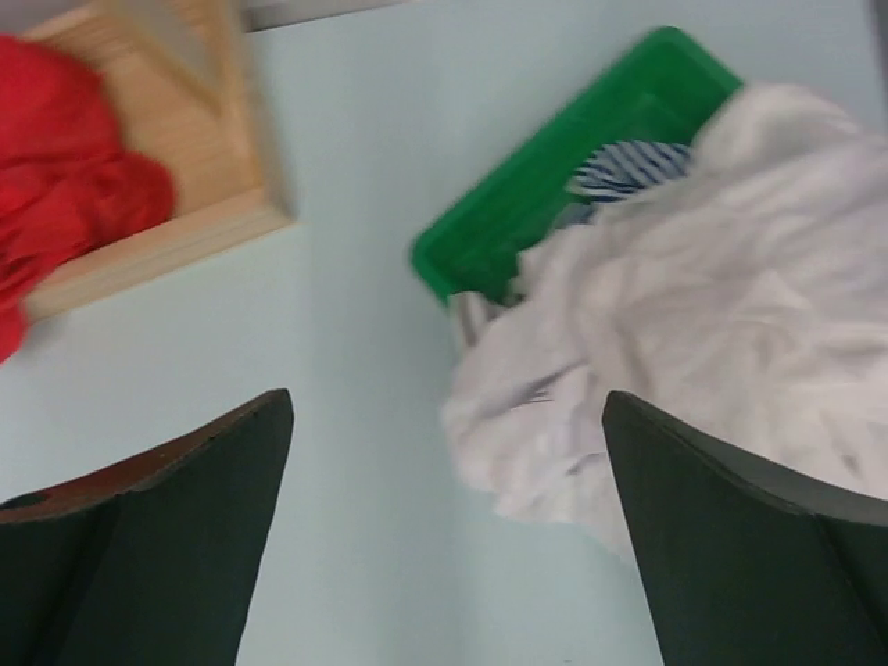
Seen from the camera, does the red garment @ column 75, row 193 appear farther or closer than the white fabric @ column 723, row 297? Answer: farther
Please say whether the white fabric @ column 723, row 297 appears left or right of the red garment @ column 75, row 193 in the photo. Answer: right
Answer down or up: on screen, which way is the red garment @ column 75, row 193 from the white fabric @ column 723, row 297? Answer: up
